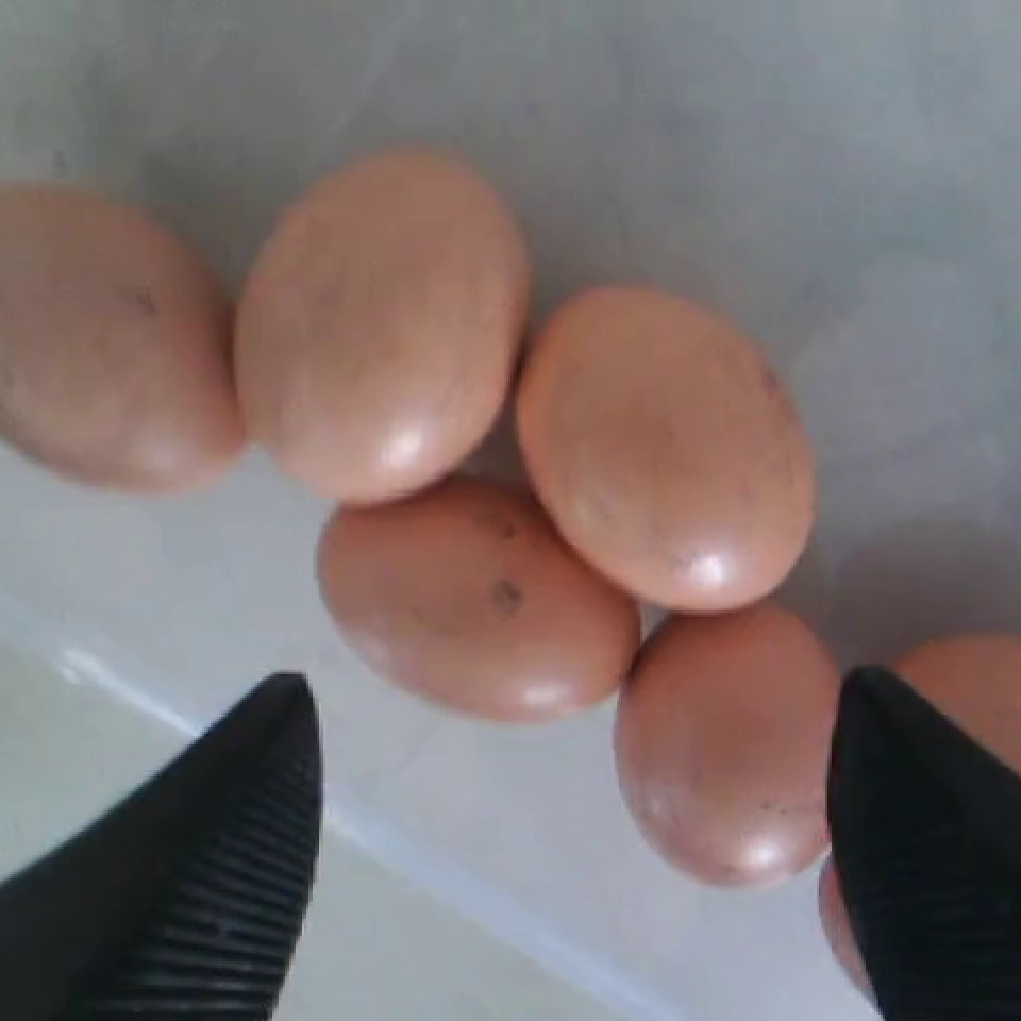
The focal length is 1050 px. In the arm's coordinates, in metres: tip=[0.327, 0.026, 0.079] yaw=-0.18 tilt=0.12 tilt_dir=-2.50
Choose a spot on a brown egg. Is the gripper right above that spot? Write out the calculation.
Brown egg: pixel (666, 452)
Spot straight below the gripper: (598, 561)
Error right in the picture ≈ 0.009 m
Error up in the picture ≈ 0.021 m
Picture right, in the arm's axes = (cos(yaw), sin(yaw)) = (cos(-0.18), sin(-0.18)) = (0.984, -0.179)
Picture up, in the arm's axes = (-sin(yaw), cos(yaw)) = (0.179, 0.984)
Move = error right * picture right + error up * picture up = 0.009 * (0.984, -0.179) + 0.021 * (0.179, 0.984) = (0.013, 0.019) m
New position = tip + move = (0.327, 0.026) + (0.013, 0.019) = (0.340, 0.045) m
Length of the move = sqrt(0.013^2 + 0.019^2) = 0.023 m
Lined up (within 0.02 m)? 0.023 >= 0.02, so no
